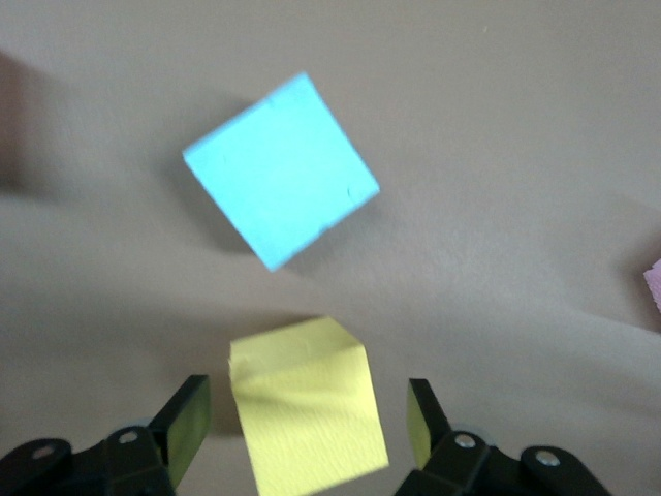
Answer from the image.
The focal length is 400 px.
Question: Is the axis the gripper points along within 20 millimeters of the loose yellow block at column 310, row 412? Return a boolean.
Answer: True

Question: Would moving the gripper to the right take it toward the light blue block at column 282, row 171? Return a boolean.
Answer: False

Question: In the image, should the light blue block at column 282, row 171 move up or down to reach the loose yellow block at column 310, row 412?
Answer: down

